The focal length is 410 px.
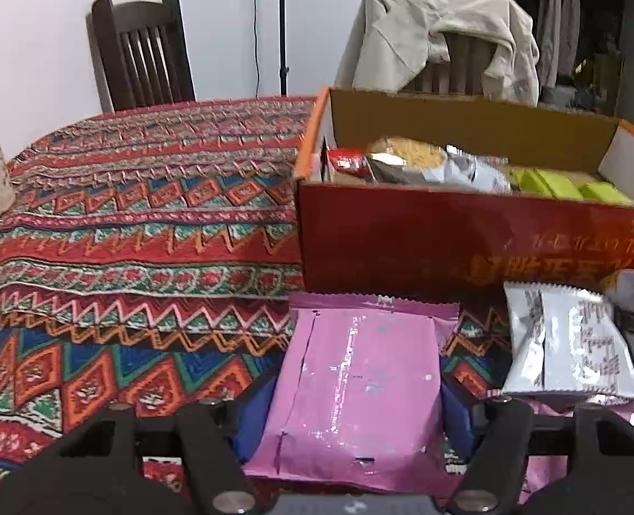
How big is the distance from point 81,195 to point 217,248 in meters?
0.200

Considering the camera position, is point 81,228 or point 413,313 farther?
point 81,228

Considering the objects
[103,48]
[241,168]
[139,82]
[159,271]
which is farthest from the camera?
[139,82]

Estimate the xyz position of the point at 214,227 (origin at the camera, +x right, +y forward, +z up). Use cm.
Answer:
(-7.5, 29.5, 2.2)

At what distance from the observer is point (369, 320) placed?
161mm

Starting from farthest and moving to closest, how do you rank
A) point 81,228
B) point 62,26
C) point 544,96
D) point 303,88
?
1. point 544,96
2. point 303,88
3. point 62,26
4. point 81,228

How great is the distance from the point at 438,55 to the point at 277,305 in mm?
1056

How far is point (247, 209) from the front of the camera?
1.038 ft

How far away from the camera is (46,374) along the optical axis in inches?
7.04

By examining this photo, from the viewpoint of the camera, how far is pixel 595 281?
203 millimetres

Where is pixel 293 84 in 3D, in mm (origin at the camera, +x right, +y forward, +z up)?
(-115, 1704, 757)

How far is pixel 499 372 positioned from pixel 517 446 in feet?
0.380

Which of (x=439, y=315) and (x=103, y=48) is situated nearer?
(x=439, y=315)

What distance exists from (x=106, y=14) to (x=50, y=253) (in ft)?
2.017

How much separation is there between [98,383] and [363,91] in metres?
0.324

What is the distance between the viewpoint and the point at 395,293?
0.219 meters

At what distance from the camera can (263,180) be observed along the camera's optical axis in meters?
0.360

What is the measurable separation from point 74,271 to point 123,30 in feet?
2.314

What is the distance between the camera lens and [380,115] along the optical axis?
0.379m

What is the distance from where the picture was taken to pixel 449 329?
16.1 centimetres

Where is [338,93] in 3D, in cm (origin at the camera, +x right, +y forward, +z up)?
(1.7, 37.0, 15.5)

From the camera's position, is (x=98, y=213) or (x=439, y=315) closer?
(x=439, y=315)

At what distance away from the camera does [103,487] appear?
5.6 centimetres
